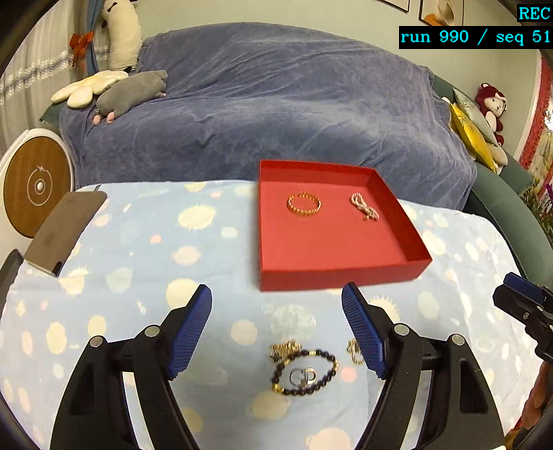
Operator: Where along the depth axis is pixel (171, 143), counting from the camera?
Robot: 71.4 cm.
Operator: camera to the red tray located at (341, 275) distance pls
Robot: 24.1 cm.
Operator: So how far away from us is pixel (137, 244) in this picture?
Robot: 27.6 cm.
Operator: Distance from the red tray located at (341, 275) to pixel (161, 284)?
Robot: 22.3 cm.
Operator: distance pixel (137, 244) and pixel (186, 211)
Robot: 10.1 cm.
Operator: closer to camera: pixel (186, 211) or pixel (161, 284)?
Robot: Pixel (161, 284).
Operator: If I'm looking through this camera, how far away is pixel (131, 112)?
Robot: 71.9 cm.
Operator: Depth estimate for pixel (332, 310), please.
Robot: 24.5 cm.
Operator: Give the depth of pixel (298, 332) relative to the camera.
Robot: 22.4 cm.
